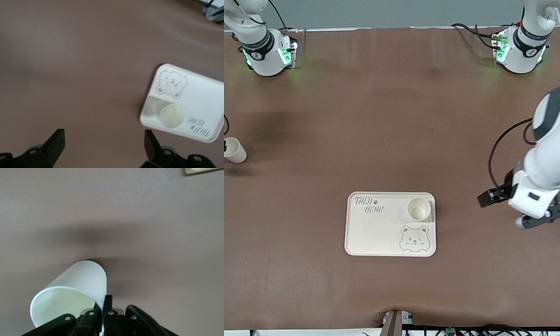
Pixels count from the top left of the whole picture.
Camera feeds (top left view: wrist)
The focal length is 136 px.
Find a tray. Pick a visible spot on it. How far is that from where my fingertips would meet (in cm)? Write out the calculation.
Where the fingertips would meet: pixel (104, 136), depth ≈ 16.4 cm
Tray: pixel (205, 101), depth ≈ 47.9 cm
Ahead = object depth − fingertip depth = 47.9 − 16.4 = 31.5 cm
Right of the fingertips ≈ 33.8 cm
Down from the fingertips ≈ -0.6 cm
Straight-line distance = √(ahead² + right² + down²) = √(31.5² + 33.8² + (-0.6)²) = 46.2 cm
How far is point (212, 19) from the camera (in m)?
0.433
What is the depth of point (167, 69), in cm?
44.3
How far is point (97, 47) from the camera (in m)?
0.420
